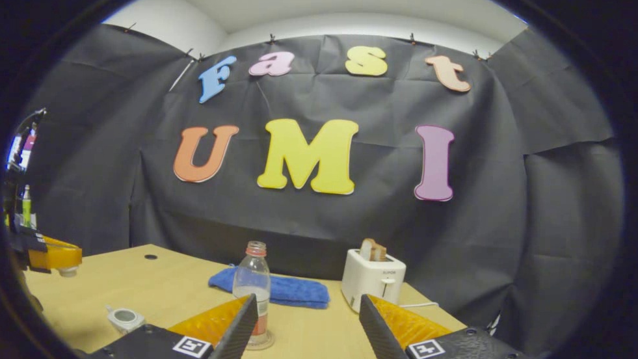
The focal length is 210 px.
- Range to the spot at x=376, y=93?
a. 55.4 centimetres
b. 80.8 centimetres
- b
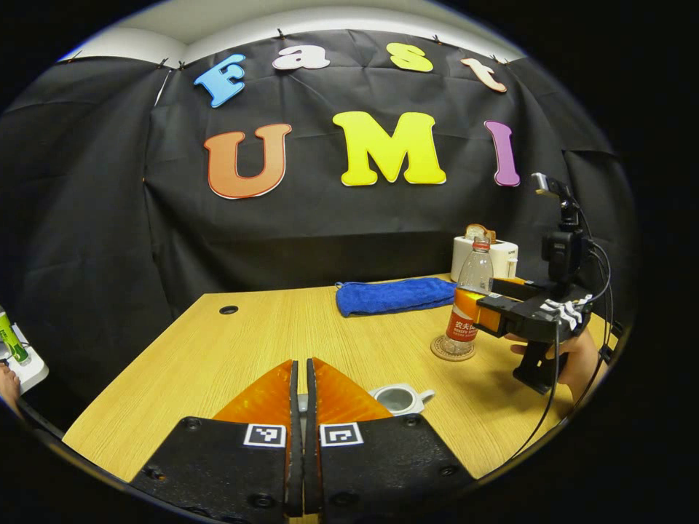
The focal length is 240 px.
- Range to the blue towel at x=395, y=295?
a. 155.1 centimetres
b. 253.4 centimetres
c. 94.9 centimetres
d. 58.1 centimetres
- d
